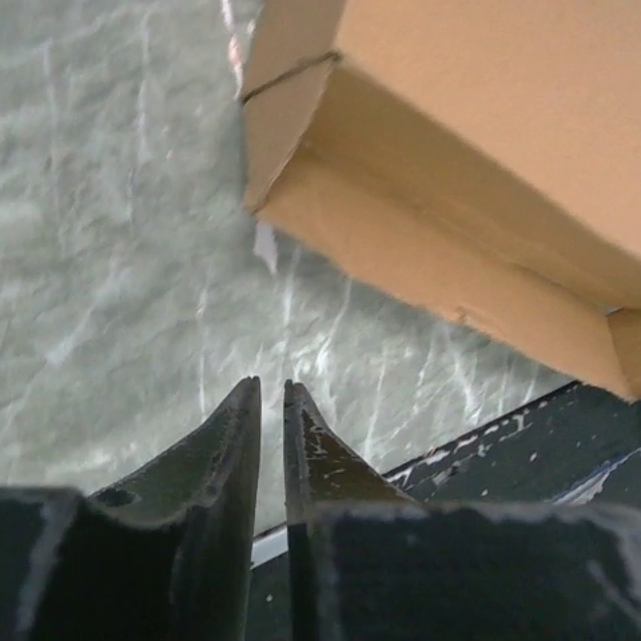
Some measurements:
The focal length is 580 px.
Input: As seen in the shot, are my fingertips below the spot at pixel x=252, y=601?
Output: No.
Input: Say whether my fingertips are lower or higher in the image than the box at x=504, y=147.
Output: Lower.
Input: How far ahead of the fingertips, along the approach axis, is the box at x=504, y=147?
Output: Roughly 0.095 metres.
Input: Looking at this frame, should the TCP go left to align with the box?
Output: no
